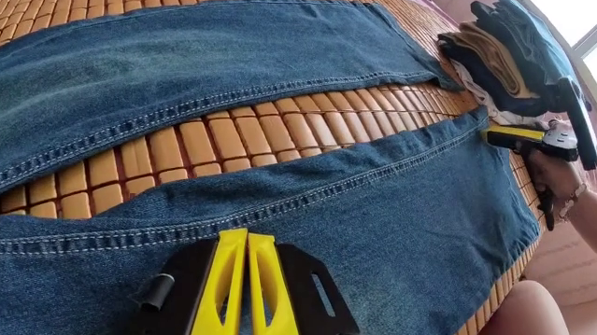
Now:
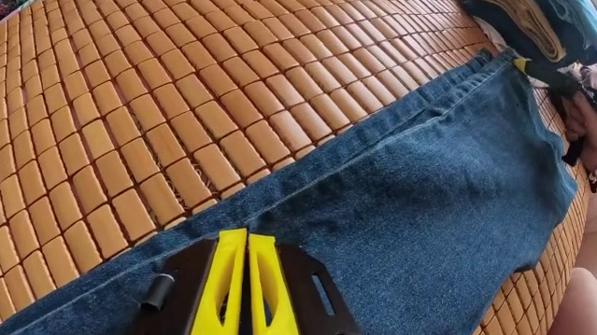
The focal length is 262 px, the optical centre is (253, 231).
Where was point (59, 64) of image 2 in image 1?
out of view
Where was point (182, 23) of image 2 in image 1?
out of view
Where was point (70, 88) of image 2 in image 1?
out of view
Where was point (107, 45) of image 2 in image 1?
out of view
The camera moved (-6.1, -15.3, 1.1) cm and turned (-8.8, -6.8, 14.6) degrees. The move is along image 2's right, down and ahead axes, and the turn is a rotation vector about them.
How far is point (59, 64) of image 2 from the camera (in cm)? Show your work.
In image 1: out of view, so can't triangulate
Depth by eye: about 21.7 cm
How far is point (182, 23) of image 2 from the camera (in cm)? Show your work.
In image 1: out of view, so can't triangulate
Depth by eye: about 24.0 cm
